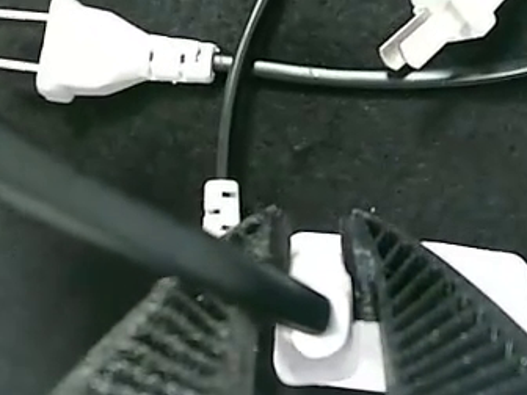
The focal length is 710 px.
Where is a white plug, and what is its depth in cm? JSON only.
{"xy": [96, 55], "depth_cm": 16.1}
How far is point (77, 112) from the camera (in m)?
0.172
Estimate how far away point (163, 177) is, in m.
0.167
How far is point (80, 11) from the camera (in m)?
0.163
